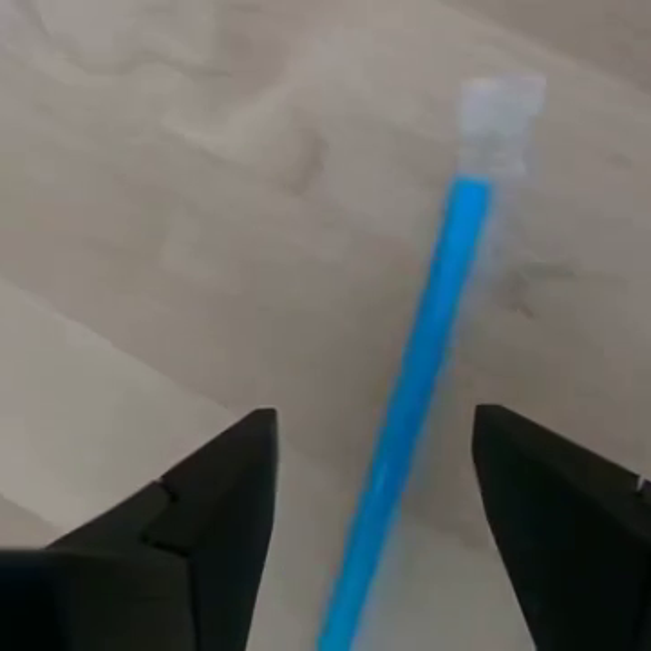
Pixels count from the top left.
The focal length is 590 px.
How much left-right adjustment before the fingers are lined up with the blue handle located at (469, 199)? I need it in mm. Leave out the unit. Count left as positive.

-21

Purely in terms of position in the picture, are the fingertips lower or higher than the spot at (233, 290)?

lower

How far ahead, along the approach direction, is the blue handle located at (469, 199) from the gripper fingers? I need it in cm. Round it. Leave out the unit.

3

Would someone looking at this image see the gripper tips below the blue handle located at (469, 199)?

yes

